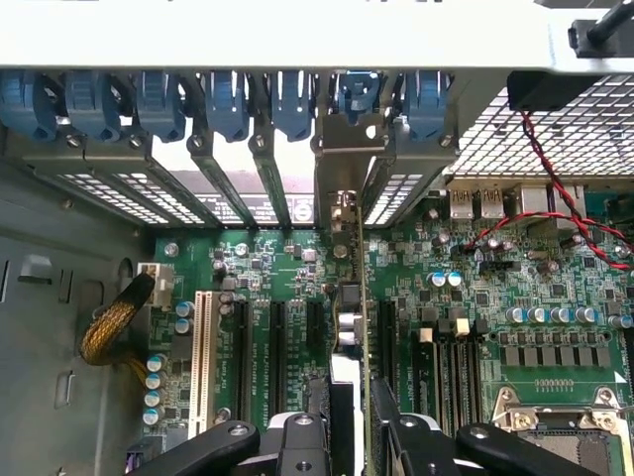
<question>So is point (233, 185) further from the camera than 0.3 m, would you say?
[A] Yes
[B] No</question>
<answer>B</answer>
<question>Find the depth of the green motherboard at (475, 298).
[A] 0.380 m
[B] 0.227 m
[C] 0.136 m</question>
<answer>B</answer>
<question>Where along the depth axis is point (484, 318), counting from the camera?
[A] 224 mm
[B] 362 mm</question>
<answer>A</answer>
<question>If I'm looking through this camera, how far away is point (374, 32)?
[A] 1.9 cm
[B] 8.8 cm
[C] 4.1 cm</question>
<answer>B</answer>
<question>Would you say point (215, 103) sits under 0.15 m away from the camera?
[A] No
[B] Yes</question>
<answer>B</answer>
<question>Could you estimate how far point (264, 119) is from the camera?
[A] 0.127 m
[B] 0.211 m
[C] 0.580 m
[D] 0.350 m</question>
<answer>A</answer>
